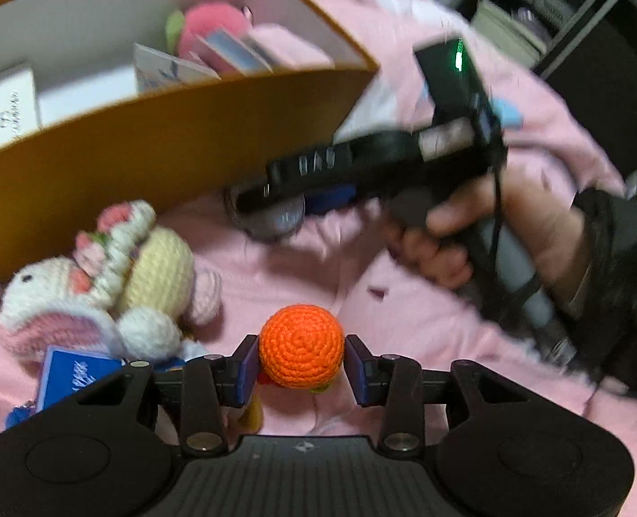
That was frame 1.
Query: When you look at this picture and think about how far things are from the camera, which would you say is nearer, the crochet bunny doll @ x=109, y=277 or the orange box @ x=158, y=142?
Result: Should be the crochet bunny doll.
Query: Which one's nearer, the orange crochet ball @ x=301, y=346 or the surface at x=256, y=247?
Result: That's the orange crochet ball @ x=301, y=346.
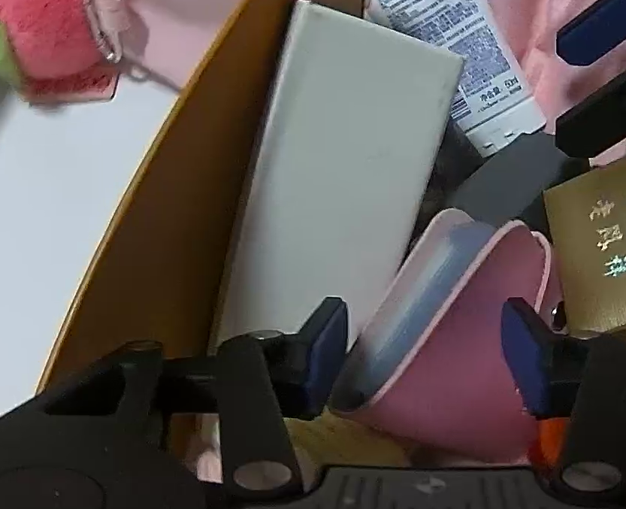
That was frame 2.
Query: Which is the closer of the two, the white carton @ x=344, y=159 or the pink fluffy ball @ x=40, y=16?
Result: The nearer one is the white carton.
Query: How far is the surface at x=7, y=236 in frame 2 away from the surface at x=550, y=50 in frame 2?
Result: It's about 28.8 cm.
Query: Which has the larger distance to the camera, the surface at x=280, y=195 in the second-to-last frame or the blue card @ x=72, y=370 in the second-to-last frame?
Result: Probably the surface at x=280, y=195 in the second-to-last frame.
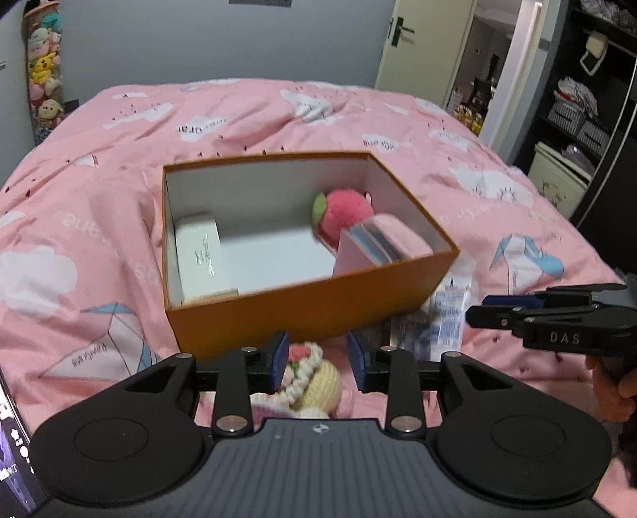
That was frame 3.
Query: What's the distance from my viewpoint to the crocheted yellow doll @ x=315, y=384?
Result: I'd estimate 23.0 cm.
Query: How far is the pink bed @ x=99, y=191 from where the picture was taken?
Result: About 28.5 cm from the camera.
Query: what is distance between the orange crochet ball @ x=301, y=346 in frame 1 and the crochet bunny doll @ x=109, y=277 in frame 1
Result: About 9.2 cm.
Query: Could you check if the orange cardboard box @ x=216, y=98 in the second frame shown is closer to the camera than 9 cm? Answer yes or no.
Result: No
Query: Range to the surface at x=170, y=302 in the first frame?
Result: Roughly 15.6 cm.
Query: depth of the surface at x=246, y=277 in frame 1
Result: Depth: 24.5 cm.
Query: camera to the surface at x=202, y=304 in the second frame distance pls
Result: 18.3 cm or so.
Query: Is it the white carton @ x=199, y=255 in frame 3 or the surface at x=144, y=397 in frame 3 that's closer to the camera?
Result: Going with the surface at x=144, y=397 in frame 3.
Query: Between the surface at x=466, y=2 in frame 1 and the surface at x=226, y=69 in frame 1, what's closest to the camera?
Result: The surface at x=226, y=69 in frame 1, by the look of it.
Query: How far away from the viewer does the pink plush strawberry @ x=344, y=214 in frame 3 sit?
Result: Its depth is about 41.4 cm.
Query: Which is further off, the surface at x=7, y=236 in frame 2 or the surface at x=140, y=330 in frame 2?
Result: The surface at x=7, y=236 in frame 2, I'd say.
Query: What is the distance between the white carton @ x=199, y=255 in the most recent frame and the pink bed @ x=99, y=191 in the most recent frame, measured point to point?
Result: It's about 16.0 cm.
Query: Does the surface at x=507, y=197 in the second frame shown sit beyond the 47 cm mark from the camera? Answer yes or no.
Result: No
